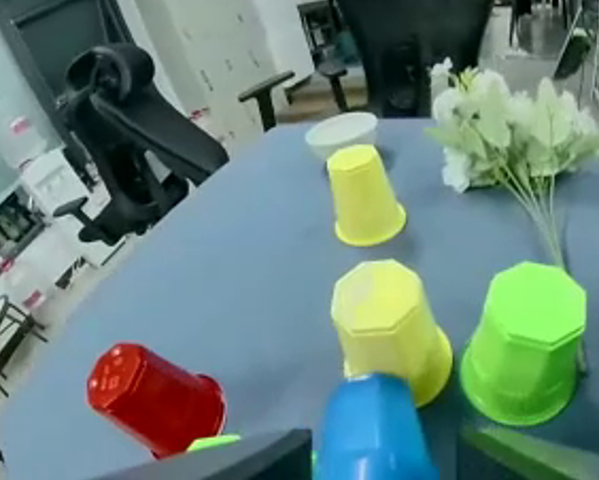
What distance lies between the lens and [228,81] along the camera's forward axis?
2773mm

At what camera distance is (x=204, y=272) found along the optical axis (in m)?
0.37

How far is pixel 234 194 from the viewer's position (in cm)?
50.1

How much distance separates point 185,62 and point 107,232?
1.70m

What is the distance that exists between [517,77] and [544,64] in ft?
0.98

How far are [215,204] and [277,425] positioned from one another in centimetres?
36.1

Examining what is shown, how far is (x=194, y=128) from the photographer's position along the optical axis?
3.942 ft

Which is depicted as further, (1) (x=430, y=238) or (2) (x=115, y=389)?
(1) (x=430, y=238)

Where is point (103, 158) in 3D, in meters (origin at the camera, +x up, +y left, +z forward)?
(0.345, 0.823, 1.299)

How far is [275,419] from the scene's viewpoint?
0.21m

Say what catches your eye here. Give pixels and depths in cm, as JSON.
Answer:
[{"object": "yellow cup", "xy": [389, 323], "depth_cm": 14.2}, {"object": "blue cup", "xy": [377, 457], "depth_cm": 11.0}, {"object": "green cup", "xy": [527, 343], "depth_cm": 10.8}, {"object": "red cup", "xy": [156, 398], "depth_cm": 18.7}]

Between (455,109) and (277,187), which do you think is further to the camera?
(277,187)

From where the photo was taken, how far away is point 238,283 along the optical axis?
335 millimetres

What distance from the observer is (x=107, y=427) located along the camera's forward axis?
0.26m

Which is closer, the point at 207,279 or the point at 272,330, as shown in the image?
the point at 272,330

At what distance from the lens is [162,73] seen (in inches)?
108.82

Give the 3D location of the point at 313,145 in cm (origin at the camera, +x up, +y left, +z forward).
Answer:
(12.6, -1.6, 42.6)

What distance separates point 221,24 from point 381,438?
3.25 m
